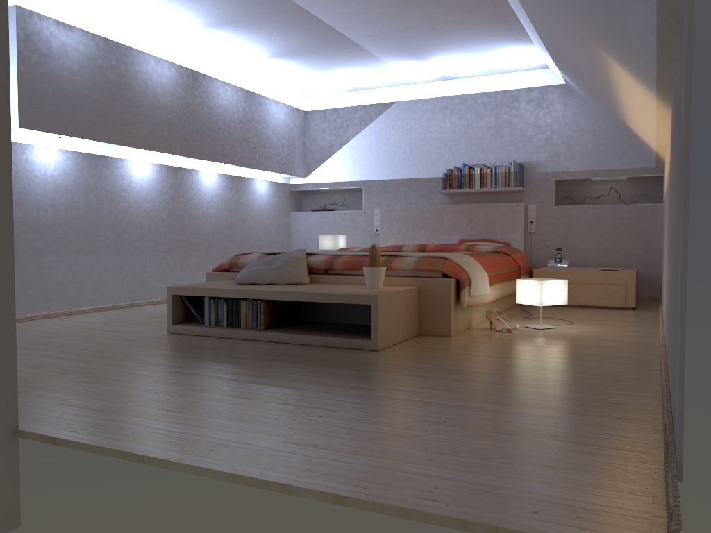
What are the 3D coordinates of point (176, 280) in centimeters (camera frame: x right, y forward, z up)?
(-174, 599, -13)

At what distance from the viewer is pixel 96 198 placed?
511 cm

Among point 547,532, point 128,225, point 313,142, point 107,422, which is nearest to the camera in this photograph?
point 547,532

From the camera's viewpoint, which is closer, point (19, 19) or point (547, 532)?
point (547, 532)

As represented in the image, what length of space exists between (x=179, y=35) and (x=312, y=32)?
116 centimetres

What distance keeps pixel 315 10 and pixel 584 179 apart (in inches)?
133

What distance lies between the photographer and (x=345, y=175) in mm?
7472

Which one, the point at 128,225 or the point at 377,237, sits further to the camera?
the point at 377,237

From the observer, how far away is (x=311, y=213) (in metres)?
7.70

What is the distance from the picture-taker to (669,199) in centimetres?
301

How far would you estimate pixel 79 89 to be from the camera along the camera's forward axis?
4.67 m

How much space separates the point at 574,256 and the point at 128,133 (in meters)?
4.44

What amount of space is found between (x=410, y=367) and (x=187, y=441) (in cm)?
131

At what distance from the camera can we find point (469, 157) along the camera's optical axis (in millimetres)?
6793

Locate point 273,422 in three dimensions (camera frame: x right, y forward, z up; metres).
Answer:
(-0.27, 2.04, -0.52)

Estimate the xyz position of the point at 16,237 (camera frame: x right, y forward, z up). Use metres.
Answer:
(-2.46, 4.47, 0.21)

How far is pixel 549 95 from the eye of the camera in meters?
6.40

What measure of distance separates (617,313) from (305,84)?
4.19 m

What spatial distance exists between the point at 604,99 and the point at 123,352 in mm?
3966

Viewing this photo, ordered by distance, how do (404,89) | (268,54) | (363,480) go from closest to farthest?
(363,480)
(268,54)
(404,89)

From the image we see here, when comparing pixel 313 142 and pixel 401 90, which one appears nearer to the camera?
pixel 401 90

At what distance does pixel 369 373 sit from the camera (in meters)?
2.78

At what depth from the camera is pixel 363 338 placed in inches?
135
